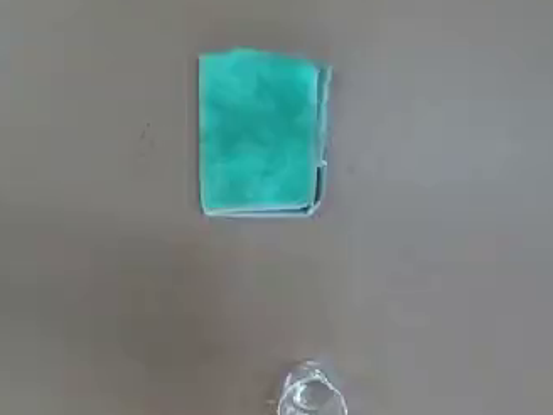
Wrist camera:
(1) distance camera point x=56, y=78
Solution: 62.0 cm
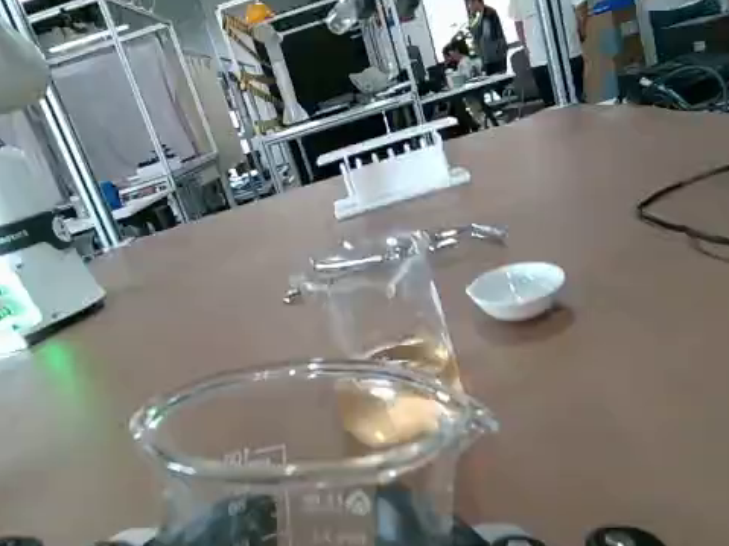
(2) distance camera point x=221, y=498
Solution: 11.5 cm
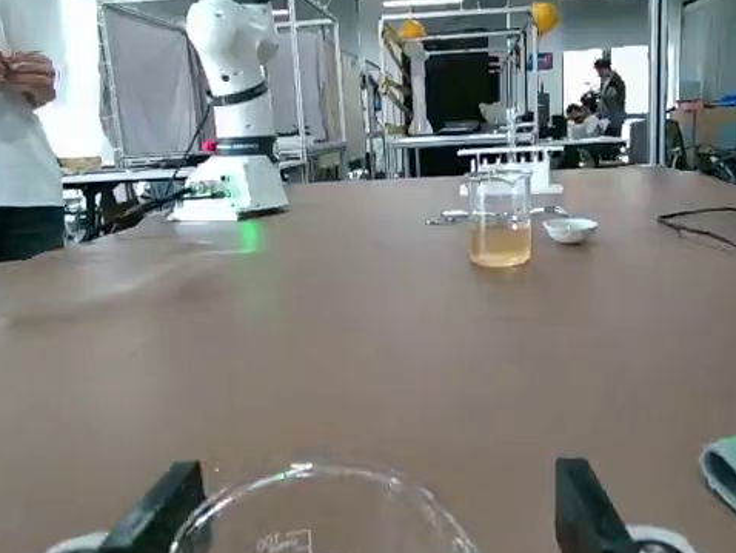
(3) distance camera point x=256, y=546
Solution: 15.7 cm
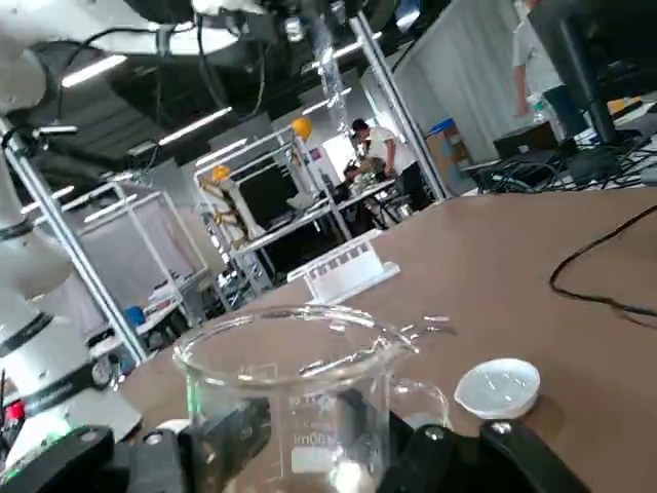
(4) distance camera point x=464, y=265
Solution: 69.3 cm
